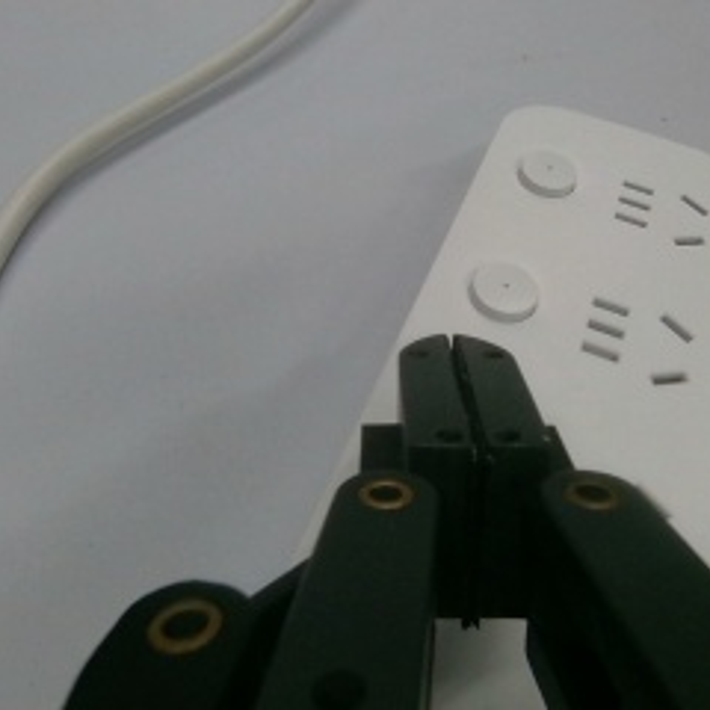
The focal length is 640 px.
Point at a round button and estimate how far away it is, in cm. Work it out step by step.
Position in the image: (504, 291)
Opposite edges: (468, 292), (536, 292)
Apparent size = 536 - 468 = 68 px
Actual size: about 1.5 cm
Distance = focal length * actual size / apparent size = 640 * 1.5 / 68 = 14.1 cm
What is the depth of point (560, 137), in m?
0.170
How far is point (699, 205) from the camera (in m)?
0.160
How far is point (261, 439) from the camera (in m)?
0.146
